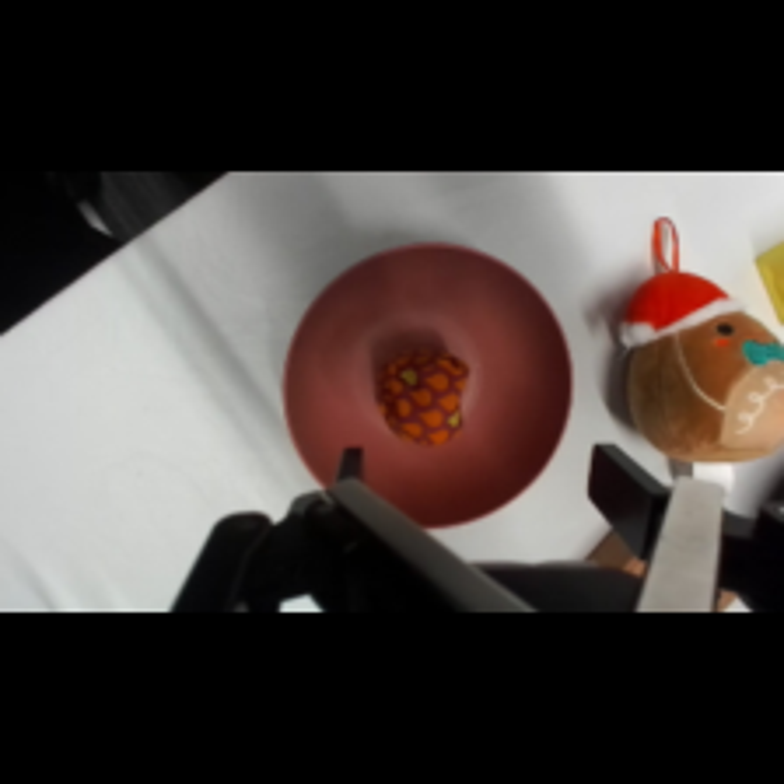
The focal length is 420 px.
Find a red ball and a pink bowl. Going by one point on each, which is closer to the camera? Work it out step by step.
Red ball: pixel (425, 397), depth ≈ 26.6 cm
Pink bowl: pixel (341, 358), depth ≈ 29.9 cm
Comparison: 26.6 < 29.9
Closer to the camera: red ball
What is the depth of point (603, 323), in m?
0.308
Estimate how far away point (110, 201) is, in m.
0.986
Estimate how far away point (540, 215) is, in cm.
29.0
